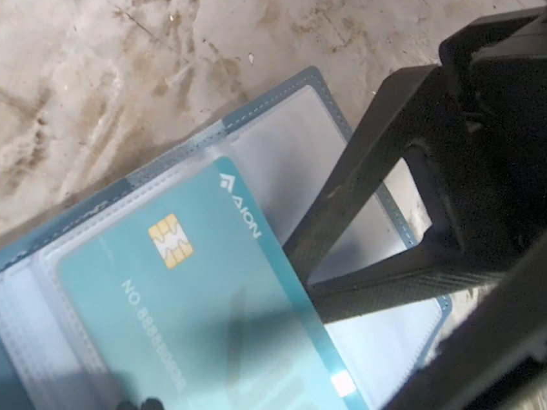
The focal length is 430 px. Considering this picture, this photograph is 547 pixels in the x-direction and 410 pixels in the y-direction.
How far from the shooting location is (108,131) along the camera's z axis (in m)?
0.117

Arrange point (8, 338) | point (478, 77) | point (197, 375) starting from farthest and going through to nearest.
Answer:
point (478, 77) > point (197, 375) > point (8, 338)

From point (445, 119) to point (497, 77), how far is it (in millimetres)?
17

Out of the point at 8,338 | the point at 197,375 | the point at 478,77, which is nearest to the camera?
the point at 8,338

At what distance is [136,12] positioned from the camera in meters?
0.136

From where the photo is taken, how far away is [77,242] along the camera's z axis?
9.3 cm

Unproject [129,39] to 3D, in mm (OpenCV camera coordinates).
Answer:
(-46, -50, 131)

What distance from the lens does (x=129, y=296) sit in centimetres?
9.8

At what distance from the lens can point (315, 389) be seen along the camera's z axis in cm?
12.3

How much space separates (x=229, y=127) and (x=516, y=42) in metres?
0.076

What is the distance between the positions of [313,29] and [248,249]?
12.4cm

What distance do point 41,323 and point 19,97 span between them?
5.5 centimetres

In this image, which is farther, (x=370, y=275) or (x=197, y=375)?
(x=370, y=275)

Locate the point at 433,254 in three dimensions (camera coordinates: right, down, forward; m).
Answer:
(0.044, 0.013, 0.151)

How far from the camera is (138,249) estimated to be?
10.1 centimetres

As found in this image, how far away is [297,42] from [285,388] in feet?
0.437

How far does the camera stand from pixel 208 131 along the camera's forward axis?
14.3cm

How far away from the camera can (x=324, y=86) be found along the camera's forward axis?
19.4 centimetres

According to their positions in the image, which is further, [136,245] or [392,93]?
[392,93]

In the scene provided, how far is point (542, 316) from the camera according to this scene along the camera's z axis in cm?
7.9

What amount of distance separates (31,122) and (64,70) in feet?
0.063

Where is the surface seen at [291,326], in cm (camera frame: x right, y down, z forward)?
(0.3, 2.9, 12.2)

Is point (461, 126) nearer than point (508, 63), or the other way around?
point (508, 63)
